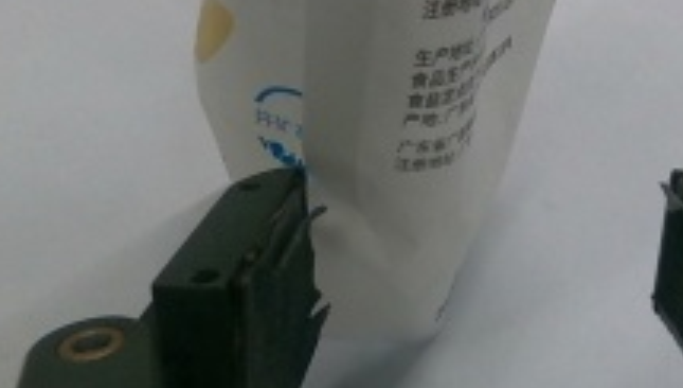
The z-distance from the camera to pixel (665, 310) is 10.0 centimetres.
The depth at pixel (30, 313) is 13.1 centimetres.
Pixel (665, 310) and pixel (30, 313) sit about 11.0 centimetres from each other.
The camera's distance to pixel (643, 268) comes out to 15.3 centimetres.
Out of pixel (392, 268) and pixel (563, 141), closest to the camera is pixel (392, 268).
Pixel (573, 360) is at a depth of 13.6 centimetres.
The distance from the camera to pixel (166, 205) is 15.0 centimetres.
